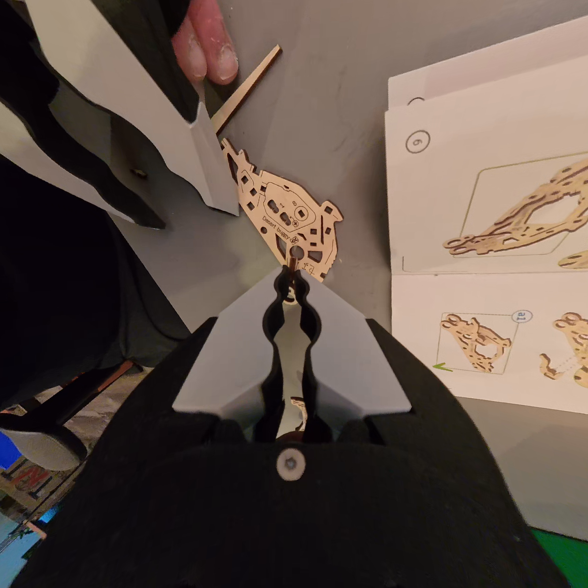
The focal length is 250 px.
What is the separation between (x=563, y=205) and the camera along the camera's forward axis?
8.1 cm

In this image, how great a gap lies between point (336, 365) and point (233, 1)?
0.156m

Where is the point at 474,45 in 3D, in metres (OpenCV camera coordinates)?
(0.065, -0.090, 0.089)

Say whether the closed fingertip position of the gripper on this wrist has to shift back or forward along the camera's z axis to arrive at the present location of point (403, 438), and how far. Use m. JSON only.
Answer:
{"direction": "back", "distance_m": 0.095}

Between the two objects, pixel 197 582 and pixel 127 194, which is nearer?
pixel 197 582

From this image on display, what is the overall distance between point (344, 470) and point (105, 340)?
307mm

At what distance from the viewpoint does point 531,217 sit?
0.087 metres

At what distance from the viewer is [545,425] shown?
0.501 ft

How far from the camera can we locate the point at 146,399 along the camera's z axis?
6.5cm

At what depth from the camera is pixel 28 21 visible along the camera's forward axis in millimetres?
89

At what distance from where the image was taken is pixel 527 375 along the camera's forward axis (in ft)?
0.461

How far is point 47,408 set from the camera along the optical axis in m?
0.416

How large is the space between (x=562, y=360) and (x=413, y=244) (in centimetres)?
10.6

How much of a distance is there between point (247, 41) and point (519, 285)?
6.75 inches

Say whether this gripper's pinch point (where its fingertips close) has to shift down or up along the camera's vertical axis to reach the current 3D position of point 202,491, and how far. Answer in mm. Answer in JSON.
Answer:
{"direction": "down", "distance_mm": 51}

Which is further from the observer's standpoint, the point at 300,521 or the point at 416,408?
the point at 416,408

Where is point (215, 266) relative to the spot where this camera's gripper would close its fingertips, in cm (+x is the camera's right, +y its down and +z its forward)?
(-5.9, -0.6, 3.2)

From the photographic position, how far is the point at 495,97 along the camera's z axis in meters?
0.062

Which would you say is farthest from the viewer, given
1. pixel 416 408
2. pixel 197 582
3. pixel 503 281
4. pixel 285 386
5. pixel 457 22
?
pixel 285 386

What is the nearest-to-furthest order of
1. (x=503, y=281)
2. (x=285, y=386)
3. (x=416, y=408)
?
(x=416, y=408), (x=503, y=281), (x=285, y=386)

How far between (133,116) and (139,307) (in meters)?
0.229

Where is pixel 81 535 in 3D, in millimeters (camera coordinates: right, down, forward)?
(-35, 40, 41)

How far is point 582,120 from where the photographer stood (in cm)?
6.2

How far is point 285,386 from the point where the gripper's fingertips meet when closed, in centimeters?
12.4

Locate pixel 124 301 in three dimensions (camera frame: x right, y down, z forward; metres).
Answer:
(-0.180, 0.008, 0.263)

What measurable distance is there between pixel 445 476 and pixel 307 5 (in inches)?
6.43

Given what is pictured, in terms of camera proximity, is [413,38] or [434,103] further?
[413,38]
